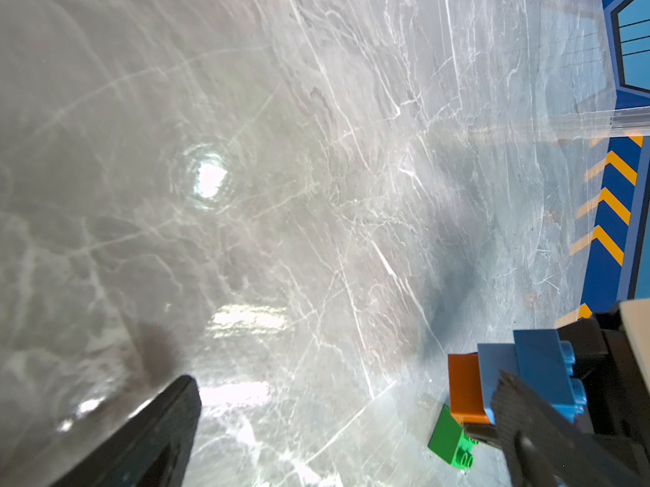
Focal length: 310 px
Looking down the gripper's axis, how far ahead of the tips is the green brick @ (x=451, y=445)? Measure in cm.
About 6.7 centimetres along the axis.

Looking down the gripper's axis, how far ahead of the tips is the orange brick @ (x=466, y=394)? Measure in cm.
About 5.0 centimetres along the axis.

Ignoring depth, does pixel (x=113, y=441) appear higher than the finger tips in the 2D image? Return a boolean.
False.

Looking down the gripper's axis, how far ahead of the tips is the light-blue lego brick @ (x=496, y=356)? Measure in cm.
About 5.3 centimetres along the axis.

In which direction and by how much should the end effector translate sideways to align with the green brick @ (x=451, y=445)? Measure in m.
For the green brick @ (x=451, y=445): 0.075 metres to the right.

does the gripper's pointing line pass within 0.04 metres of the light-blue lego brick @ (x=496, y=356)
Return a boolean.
False

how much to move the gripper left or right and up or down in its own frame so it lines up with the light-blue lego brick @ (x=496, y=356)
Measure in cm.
The sideways and vertical offset from the gripper's axis to the light-blue lego brick @ (x=496, y=356) is 7.9 centimetres to the right and 4.8 centimetres down.

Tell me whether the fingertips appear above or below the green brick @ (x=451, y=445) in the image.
The fingertips appear above the green brick @ (x=451, y=445) in the image.

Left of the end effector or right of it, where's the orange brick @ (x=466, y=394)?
Right, judging by the image.

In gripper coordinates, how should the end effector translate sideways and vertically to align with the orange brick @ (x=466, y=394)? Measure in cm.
Aligning the claw with the orange brick @ (x=466, y=394) in the tool frame takes 6.6 centimetres to the right and 7.4 centimetres down.

